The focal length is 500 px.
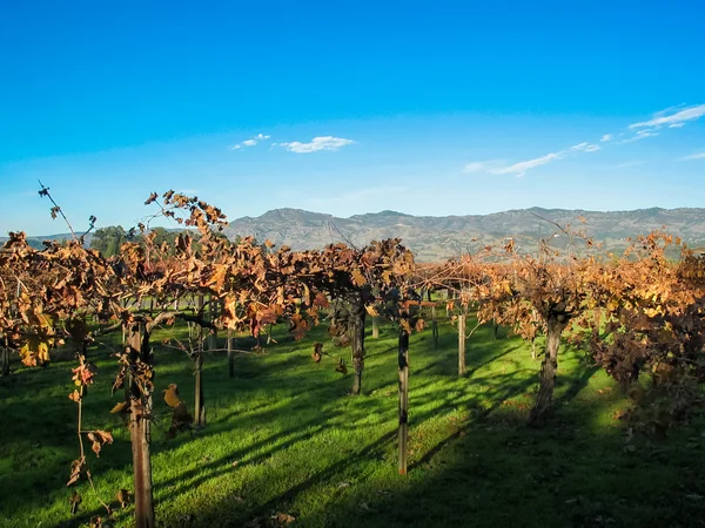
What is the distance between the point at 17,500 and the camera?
399 inches

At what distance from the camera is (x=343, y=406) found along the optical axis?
58.0 ft

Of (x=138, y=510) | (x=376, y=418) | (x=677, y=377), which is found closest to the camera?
(x=677, y=377)

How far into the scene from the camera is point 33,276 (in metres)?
7.40

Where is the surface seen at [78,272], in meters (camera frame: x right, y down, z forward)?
(-2.86, 0.09, 5.23)

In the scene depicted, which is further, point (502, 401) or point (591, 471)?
point (502, 401)

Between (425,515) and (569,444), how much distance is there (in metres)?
5.67

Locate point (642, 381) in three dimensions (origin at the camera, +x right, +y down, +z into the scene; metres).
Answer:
(11.16, 4.55, 19.31)

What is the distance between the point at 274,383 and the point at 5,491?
462 inches

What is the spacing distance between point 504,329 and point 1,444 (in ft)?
107

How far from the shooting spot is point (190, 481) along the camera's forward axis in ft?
36.1

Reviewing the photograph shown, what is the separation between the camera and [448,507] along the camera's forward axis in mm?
9742

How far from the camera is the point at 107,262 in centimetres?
614

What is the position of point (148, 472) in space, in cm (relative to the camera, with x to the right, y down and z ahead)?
(-262, 268, 643)

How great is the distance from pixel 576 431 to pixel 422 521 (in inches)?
280

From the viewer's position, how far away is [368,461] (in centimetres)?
1220

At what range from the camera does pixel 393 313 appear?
8453mm

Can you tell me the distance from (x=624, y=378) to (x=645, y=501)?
22.0 ft

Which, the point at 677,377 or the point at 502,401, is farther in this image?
the point at 502,401

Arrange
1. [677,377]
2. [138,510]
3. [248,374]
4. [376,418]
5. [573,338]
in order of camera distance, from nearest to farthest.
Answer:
[677,377] < [138,510] < [573,338] < [376,418] < [248,374]

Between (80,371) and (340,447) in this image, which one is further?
(340,447)

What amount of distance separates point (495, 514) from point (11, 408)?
1588 centimetres

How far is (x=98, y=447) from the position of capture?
479cm
